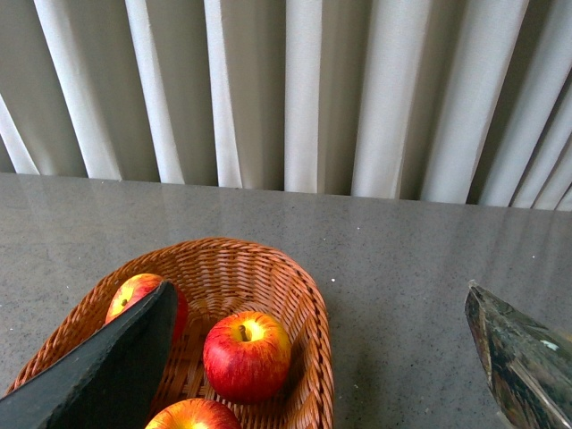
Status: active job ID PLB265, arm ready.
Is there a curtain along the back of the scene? Yes, a pleated curtain hangs along the back.
Identify the one closer to the camera: the wicker basket at pixel 307,304 or the point at 180,178. the wicker basket at pixel 307,304
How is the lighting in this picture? Soft and fairly even
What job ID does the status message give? The active job ID is PLB265.
Figure out whether the point at 436,201 or the point at 526,281 is nearer the camera. the point at 526,281
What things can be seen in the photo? There are red and yellow apples in a brown wicker basket, a grey surface, a pale curtain, and the gripper's fingers at the edges.
